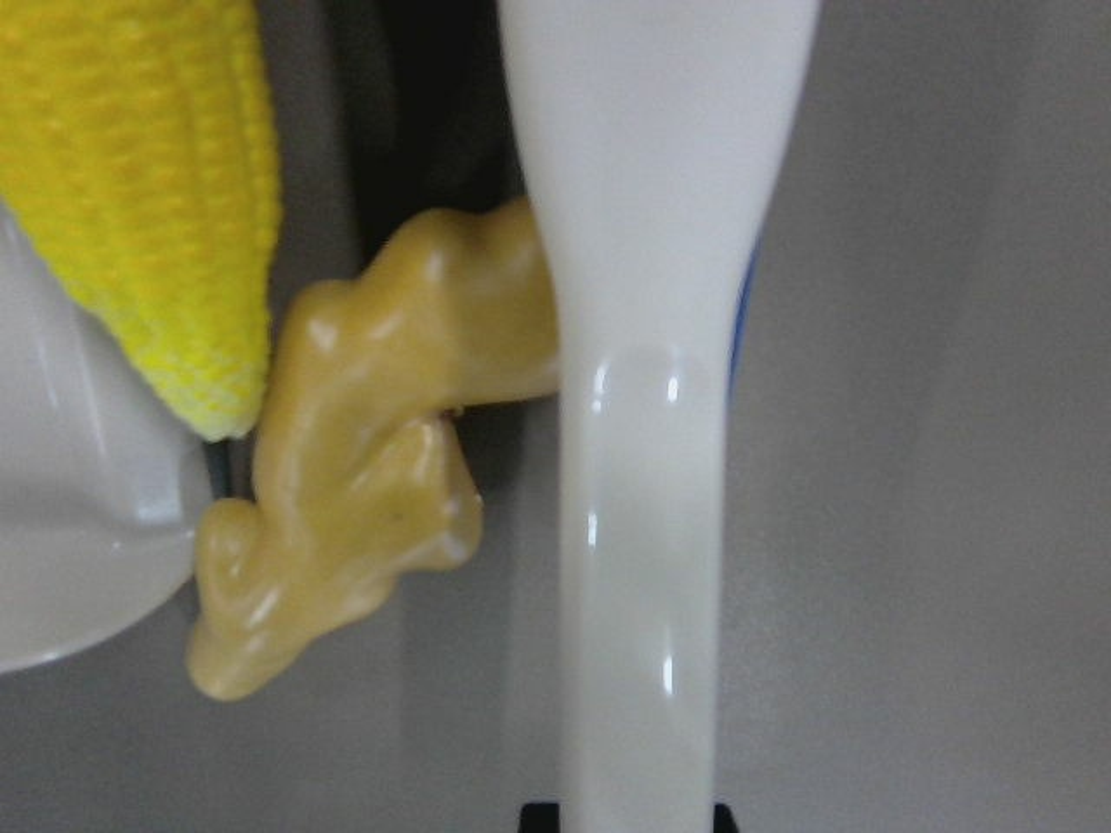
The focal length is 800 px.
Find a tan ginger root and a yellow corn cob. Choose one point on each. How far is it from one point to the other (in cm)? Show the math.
Tan ginger root: at (365, 490), depth ≈ 14.5 cm
Yellow corn cob: at (141, 148), depth ≈ 10.4 cm
Offset across the image ≈ 5.2 cm
Depth offset = 14.5 − 10.4 = 4.1 cm
Total distance = √(offset across the image² + depth offset²) = √(5.2² + 4.1²) = 6.6 cm
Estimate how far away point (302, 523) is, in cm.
14.6
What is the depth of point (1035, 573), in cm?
20.5
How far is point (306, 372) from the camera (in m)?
0.131
